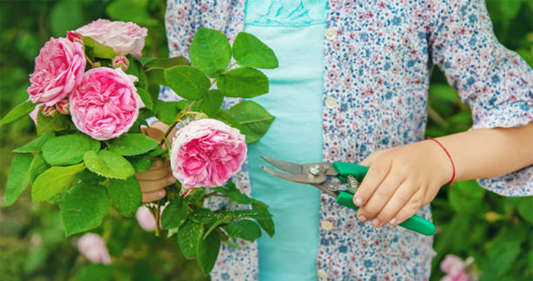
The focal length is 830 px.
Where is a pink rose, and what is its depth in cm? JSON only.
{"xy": [207, 153], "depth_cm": 80.3}
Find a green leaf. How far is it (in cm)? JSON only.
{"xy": [68, 149], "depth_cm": 79.8}
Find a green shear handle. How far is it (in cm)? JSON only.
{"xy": [349, 197], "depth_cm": 83.0}
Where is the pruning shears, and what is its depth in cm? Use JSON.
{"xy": [334, 188], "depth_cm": 85.1}
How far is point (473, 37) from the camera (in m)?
0.91
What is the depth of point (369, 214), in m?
0.83
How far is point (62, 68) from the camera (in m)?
0.79
